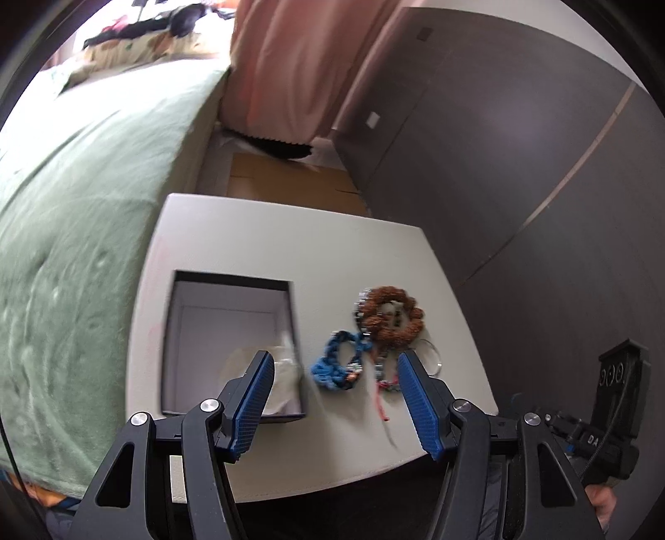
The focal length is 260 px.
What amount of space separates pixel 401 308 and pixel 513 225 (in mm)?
516

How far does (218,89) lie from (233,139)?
48.4 centimetres

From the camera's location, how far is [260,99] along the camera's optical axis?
100.7 cm

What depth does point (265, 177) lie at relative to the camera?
1110mm

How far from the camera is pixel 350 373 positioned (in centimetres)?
24.1

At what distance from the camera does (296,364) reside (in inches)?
7.20

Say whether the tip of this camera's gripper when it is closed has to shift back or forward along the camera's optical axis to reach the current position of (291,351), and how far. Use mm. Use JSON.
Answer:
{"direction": "forward", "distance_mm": 59}

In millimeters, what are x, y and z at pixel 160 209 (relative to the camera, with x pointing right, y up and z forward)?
(-252, 115, 296)

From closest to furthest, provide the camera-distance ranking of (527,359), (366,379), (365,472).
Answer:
(365,472)
(366,379)
(527,359)

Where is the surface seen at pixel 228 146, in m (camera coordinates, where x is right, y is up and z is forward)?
(-0.584, 0.783, 1.162)

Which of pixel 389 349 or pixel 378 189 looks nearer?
pixel 389 349

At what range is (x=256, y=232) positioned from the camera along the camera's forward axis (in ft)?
1.02

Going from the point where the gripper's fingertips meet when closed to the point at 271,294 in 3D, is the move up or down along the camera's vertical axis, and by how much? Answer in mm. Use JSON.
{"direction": "up", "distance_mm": 30}

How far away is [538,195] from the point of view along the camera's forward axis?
1.604 feet

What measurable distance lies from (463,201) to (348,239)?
580mm

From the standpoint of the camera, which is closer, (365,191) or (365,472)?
(365,472)

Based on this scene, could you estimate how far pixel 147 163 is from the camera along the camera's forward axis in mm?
307

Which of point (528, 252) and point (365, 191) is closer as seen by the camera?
point (528, 252)

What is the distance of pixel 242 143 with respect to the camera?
122.4 centimetres

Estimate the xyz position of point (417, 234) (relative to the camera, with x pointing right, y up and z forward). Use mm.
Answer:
(154, 101, 454)

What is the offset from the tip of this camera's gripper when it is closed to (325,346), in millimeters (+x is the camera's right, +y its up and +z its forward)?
(-10, -25, 133)

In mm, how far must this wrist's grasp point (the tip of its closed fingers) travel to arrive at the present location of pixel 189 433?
84

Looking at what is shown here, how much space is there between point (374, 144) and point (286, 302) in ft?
4.13

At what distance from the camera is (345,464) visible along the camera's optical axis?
0.639 feet

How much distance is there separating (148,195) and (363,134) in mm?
1312

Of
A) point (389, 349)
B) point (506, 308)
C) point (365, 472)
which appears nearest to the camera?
point (365, 472)

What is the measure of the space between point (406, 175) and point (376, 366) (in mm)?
940
